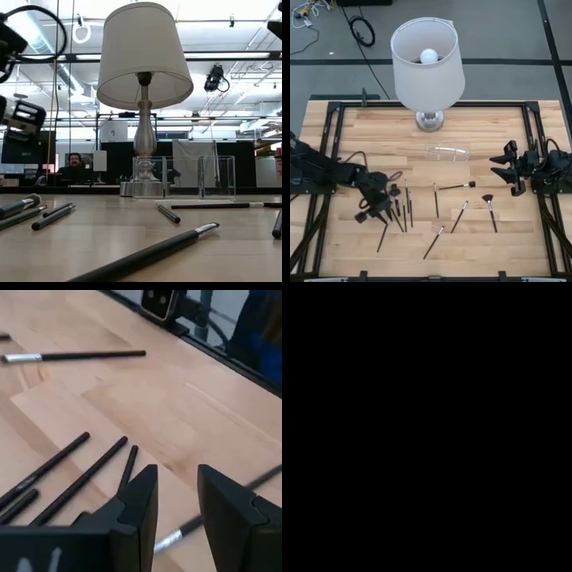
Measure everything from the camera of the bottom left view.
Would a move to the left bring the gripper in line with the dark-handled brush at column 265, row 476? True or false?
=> false
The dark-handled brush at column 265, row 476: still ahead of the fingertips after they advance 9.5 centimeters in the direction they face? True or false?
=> false
